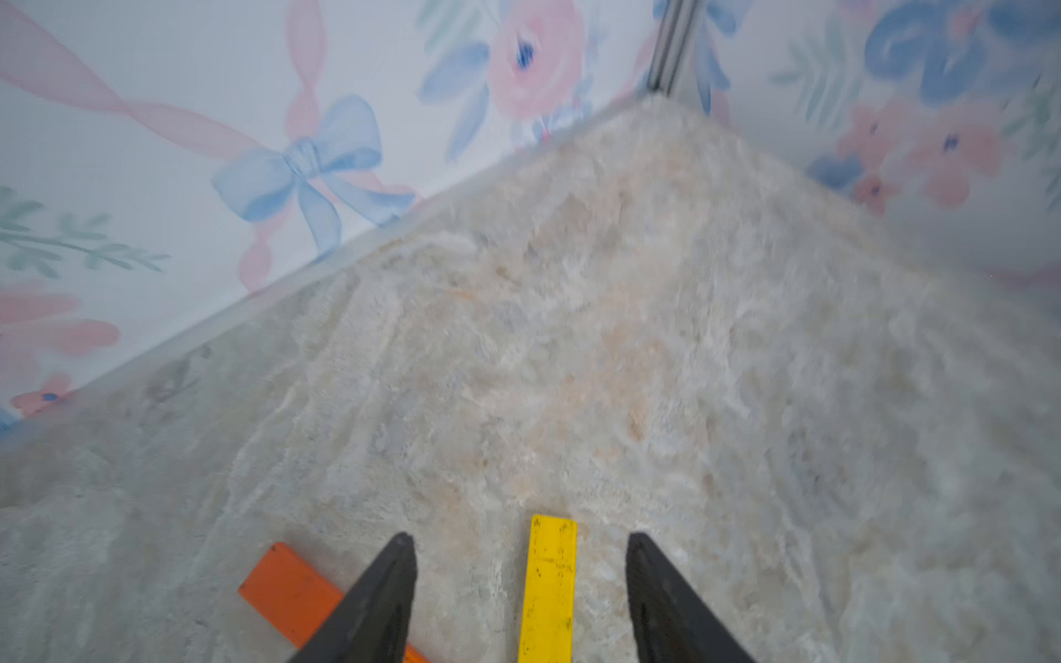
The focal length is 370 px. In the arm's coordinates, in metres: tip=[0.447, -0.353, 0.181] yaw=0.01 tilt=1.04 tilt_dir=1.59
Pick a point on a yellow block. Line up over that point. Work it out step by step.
Yellow block: pixel (548, 585)
Where the gripper would land: (525, 574)
Offset right in the picture ≈ 0.014 m
Offset up in the picture ≈ -0.006 m
Picture right, in the arm's axes = (cos(yaw), sin(yaw)) = (cos(0.01), sin(0.01)) = (1.000, 0.010)
Picture up, in the arm's axes = (-sin(yaw), cos(yaw)) = (-0.010, 1.000)
Move = offset right × picture right + offset up × picture up = 0.014 × (1.000, 0.010) + (-0.006) × (-0.010, 1.000) = (0.014, -0.006) m
Goal = tip + move = (0.447, -0.353) + (0.014, -0.006) = (0.461, -0.359) m
Distance to move = √(0.014² + (-0.006)²) = 0.015 m
Lined up before moving (within 0.02 m)? 0.015 < 0.02, so yes
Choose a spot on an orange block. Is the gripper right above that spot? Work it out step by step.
Orange block: pixel (286, 592)
Where the gripper would land: (525, 574)
Offset right in the picture ≈ -0.140 m
Offset up in the picture ≈ -0.009 m
Picture right, in the arm's axes = (cos(yaw), sin(yaw)) = (cos(0.01), sin(0.01)) = (1.000, 0.010)
Picture up, in the arm's axes = (-sin(yaw), cos(yaw)) = (-0.010, 1.000)
Move = offset right × picture right + offset up × picture up = -0.140 × (1.000, 0.010) + (-0.009) × (-0.010, 1.000) = (-0.140, -0.010) m
Goal = tip + move = (0.447, -0.353) + (-0.140, -0.010) = (0.307, -0.363) m
Distance to move = √((-0.140)² + (-0.010)²) = 0.140 m
Lined up (within 0.02 m)? 0.140 ≥ 0.02, so no
